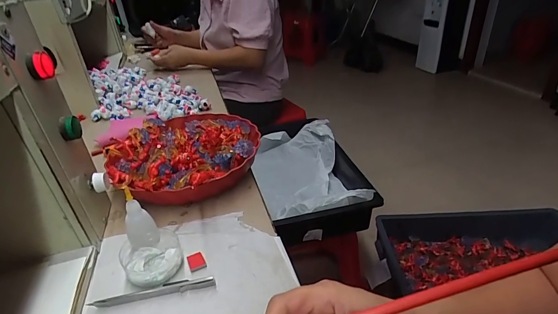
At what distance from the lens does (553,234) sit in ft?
3.446

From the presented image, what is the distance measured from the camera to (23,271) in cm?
37.0

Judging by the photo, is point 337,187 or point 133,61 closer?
point 337,187

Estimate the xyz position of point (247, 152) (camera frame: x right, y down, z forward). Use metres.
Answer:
(-0.051, -0.007, 0.515)

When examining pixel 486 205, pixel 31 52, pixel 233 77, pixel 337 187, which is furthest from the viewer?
pixel 486 205

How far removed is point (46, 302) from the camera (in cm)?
33.4

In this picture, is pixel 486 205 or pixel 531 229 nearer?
pixel 531 229

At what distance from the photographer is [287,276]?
35.9 cm

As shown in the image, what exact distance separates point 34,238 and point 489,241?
1236 mm

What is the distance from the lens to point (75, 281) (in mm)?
344

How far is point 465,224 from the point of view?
1.092 meters

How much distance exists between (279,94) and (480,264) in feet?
2.872

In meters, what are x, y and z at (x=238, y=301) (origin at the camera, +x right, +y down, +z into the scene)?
(-0.042, 0.151, 0.338)

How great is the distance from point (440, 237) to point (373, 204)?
0.590 meters

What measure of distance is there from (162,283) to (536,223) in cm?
120.9

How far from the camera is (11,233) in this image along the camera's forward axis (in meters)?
0.358

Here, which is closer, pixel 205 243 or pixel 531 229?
pixel 205 243

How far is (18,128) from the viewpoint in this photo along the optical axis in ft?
1.011

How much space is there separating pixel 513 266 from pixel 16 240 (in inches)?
18.60

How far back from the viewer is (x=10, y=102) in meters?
0.293

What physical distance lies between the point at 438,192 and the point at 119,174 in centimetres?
178.0

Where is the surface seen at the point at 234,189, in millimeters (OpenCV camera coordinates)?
(-68, 49, 491)

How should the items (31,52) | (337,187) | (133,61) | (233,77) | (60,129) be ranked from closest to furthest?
(31,52) → (60,129) → (337,187) → (233,77) → (133,61)
